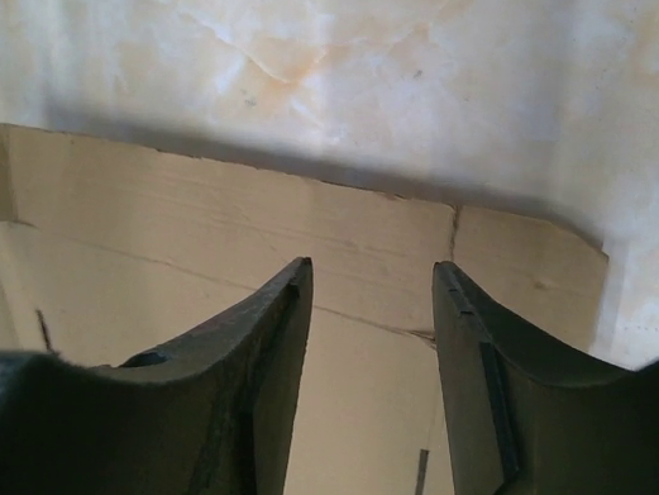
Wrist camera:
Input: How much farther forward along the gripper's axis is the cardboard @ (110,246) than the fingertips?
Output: 3 inches along the approach axis.
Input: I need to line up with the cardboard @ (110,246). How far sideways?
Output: Should be 6 inches left.
